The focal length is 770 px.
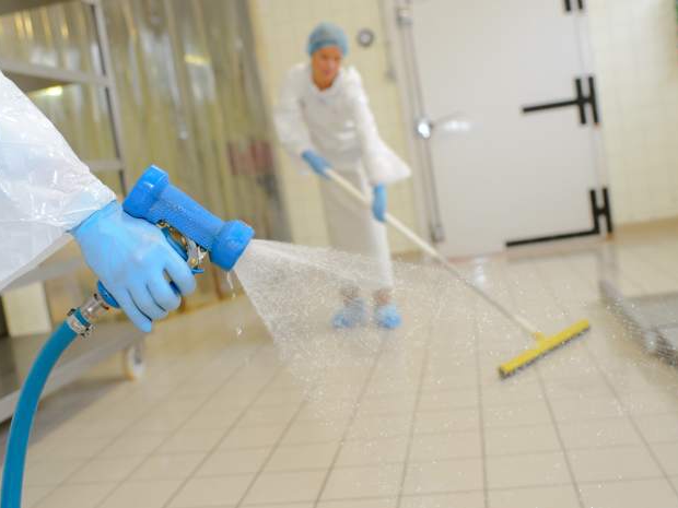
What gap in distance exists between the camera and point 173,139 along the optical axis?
16.4 ft

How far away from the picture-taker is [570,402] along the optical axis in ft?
7.10

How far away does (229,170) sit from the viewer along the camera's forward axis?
17.1ft

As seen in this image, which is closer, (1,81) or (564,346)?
(1,81)

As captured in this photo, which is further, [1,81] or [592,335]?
[592,335]

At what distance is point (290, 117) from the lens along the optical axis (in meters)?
3.70

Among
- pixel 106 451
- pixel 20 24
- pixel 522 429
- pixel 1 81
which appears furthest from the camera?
pixel 20 24

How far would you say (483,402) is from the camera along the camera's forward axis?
228 centimetres

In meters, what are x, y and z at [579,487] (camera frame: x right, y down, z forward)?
(0.51, 0.50, 1.67)

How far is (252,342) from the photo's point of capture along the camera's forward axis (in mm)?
3666

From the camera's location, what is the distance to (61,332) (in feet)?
3.84

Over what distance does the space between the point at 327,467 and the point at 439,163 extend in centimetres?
357

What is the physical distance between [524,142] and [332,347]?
13.5 ft

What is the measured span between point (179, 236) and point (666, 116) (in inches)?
190

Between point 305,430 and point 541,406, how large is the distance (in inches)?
27.4

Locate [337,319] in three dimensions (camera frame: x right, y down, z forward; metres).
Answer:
(0.00, 0.12, 1.47)

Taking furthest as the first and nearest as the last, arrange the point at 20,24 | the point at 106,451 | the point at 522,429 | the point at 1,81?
the point at 20,24 → the point at 106,451 → the point at 522,429 → the point at 1,81

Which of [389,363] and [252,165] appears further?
[252,165]

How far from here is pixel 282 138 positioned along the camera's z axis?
3695mm

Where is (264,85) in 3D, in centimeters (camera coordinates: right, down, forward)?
(-52, -118, 540)

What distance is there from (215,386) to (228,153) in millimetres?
2498

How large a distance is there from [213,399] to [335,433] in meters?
0.77

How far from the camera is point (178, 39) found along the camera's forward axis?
5.04m
